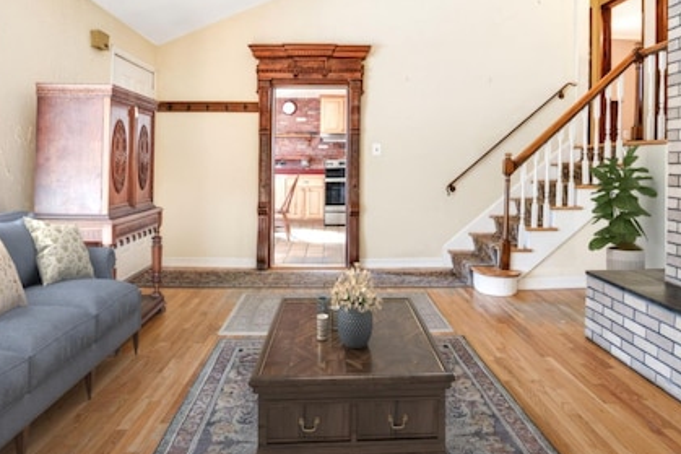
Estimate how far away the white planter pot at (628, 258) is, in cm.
393.6
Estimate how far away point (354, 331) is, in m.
2.02
